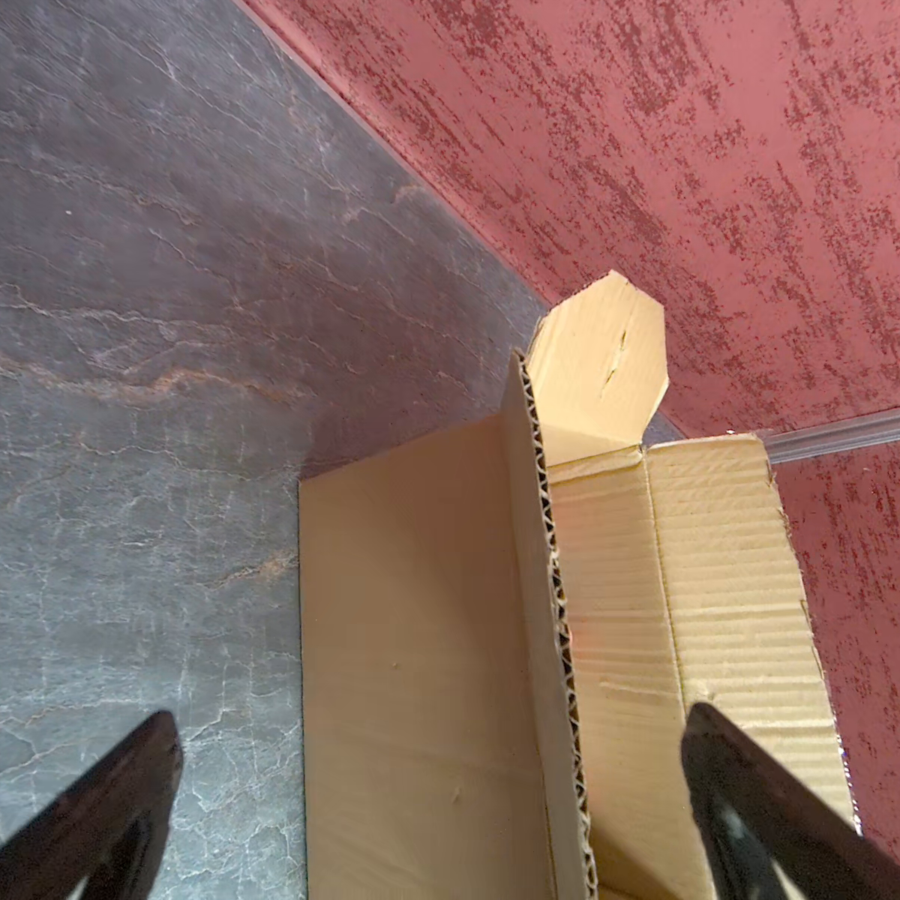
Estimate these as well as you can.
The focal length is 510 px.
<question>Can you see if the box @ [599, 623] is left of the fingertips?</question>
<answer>nope</answer>
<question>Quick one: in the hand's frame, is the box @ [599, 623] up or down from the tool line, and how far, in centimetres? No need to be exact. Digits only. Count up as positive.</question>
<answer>-14</answer>
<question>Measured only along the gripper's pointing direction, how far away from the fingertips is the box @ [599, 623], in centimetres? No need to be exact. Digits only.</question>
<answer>17</answer>
